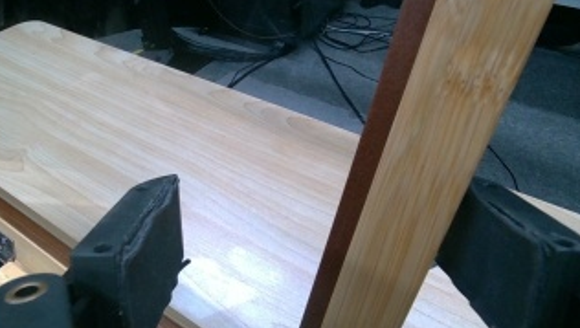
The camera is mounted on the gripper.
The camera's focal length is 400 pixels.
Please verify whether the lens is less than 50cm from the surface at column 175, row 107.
yes
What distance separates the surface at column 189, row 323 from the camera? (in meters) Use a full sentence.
From the viewpoint of this photo, the surface at column 189, row 323 is 0.147m away.
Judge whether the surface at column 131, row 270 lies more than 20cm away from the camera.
no
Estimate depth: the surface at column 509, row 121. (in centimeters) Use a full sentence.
The distance from the camera to the surface at column 509, row 121 is 141.5cm.
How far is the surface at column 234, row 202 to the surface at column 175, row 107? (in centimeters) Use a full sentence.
Measured in 3D, the distance from the surface at column 234, row 202 to the surface at column 175, row 107 is 13.8cm.
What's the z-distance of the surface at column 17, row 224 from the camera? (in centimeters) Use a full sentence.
The estimated depth of the surface at column 17, row 224 from the camera is 17.9cm.
